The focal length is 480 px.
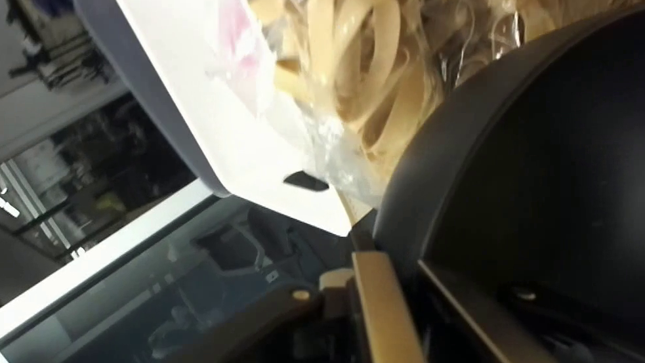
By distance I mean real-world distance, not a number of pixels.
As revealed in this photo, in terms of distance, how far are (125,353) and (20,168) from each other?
5.574 feet

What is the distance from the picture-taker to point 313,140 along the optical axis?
0.266 meters

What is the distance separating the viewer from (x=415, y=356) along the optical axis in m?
0.090

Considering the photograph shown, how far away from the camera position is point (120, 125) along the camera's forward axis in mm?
3736

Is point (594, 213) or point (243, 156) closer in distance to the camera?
point (594, 213)

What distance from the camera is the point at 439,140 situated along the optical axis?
0.457ft

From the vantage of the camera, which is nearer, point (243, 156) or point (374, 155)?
point (374, 155)

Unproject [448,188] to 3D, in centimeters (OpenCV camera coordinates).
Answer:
(3.2, 0.2, 12.5)

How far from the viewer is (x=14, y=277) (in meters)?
3.583

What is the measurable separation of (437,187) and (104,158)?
4.016 metres

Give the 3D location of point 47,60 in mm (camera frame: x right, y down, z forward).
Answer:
(-1928, -853, 3278)

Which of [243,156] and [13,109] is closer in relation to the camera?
[243,156]

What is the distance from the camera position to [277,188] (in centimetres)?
51.6

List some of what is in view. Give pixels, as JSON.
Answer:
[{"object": "tipped bowl", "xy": [563, 165]}]

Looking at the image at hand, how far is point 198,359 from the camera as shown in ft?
0.300

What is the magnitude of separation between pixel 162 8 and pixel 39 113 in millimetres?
3550

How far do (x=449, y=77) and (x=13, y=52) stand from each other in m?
3.722

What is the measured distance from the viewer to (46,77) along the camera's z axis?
334.3 cm
